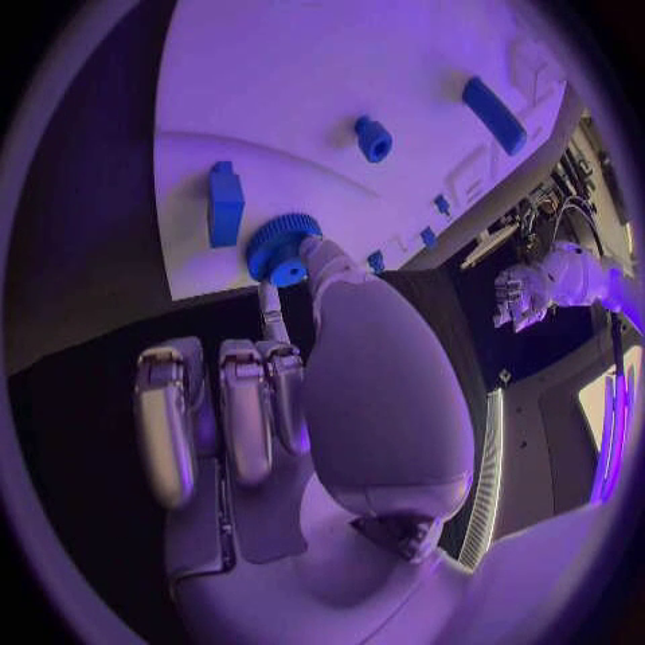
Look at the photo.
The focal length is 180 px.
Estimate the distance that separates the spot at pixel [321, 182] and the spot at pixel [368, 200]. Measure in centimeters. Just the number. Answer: 5.1
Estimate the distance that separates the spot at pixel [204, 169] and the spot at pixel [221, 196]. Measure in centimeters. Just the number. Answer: 2.2
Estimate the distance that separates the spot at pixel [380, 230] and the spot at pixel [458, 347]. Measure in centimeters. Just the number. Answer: 154.5
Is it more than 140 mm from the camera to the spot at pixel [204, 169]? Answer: No
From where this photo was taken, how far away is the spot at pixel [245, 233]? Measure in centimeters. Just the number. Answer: 10.3
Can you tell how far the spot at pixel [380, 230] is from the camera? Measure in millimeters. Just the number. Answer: 180
